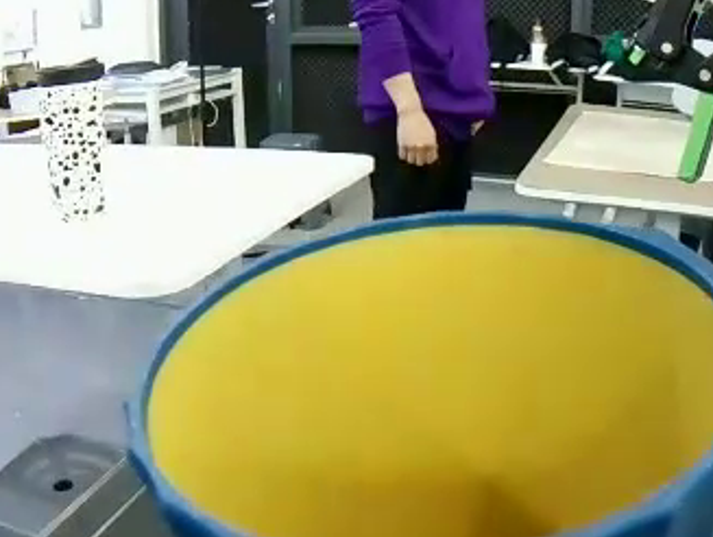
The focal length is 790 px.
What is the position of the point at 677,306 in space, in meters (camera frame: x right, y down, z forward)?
(0.045, 0.005, 0.105)

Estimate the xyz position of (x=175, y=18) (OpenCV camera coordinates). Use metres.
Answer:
(-1.186, -1.591, 4.827)

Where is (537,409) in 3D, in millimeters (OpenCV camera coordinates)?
(31, 24, 132)

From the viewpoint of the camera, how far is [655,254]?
0.11 m

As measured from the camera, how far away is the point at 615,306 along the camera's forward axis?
11.6 cm

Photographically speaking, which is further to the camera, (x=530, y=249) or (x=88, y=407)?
(x=88, y=407)

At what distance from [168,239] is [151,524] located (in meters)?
0.51

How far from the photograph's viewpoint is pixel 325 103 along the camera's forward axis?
15.208ft

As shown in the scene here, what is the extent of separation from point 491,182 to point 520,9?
0.95 meters

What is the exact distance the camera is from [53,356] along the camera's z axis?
7.809 ft

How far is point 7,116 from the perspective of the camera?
285.4cm

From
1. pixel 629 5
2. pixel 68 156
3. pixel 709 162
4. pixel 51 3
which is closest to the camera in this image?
pixel 68 156

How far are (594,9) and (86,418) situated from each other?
10.513 ft

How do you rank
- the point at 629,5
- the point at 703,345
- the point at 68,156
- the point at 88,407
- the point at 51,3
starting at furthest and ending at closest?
the point at 629,5
the point at 51,3
the point at 88,407
the point at 68,156
the point at 703,345

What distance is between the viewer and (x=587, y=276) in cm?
11.9

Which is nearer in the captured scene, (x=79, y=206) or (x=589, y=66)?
(x=79, y=206)

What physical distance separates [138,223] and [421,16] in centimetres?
101.1

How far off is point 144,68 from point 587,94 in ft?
7.57

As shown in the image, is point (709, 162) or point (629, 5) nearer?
point (709, 162)

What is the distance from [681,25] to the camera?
0.29 metres

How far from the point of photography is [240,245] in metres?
0.84

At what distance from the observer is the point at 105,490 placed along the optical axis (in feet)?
1.32

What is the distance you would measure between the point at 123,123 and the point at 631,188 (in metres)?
2.73
